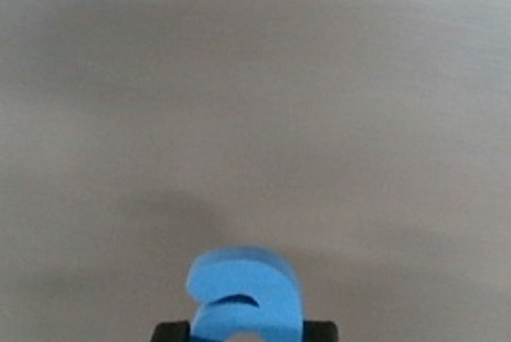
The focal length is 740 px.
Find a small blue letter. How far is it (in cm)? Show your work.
Location: (245, 329)
Opposite edges: (191, 329), (302, 329)
Size in the image = 302 - 191 = 111 px
Actual size ≈ 2.1 cm
Depth = focal length * actual size / size in the image = 740 * 2.1 / 111 = 14.0 cm
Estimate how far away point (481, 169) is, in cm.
19.8
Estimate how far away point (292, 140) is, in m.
0.20
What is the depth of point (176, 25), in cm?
20.1
